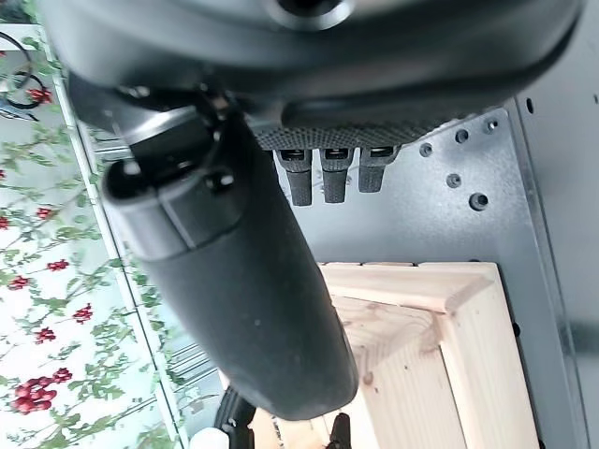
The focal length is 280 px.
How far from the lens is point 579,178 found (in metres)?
0.209

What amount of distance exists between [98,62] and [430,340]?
0.206 metres

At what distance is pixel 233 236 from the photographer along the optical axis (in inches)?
2.40

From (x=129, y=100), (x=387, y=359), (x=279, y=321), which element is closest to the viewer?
(x=129, y=100)

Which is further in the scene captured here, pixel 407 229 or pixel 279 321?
pixel 407 229

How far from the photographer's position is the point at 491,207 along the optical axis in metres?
0.207

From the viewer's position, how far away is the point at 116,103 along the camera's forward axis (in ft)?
0.169

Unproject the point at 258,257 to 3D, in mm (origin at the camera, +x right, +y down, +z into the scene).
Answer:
(-9, 5, 65)

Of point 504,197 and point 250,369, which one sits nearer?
point 250,369

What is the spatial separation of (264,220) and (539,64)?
2.30 inches

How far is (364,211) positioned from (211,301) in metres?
0.256

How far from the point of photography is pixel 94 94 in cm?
5.0

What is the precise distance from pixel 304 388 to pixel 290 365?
0.011 metres

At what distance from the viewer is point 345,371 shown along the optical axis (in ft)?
0.301

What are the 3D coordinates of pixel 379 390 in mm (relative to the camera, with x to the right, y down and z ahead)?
(47, 91, 163)

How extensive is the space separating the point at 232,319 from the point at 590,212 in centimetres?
27.7

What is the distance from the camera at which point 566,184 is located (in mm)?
215

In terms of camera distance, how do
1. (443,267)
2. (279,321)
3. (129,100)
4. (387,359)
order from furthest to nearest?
(443,267) > (387,359) > (279,321) > (129,100)

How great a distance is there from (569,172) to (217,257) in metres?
0.274

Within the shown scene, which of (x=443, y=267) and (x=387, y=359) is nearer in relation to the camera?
(x=387, y=359)

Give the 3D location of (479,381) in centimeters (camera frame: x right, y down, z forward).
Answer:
(12.7, 10.3, 19.6)

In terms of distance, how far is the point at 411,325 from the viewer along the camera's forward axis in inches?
7.29

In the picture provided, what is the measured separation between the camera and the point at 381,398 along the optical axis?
16.3 centimetres
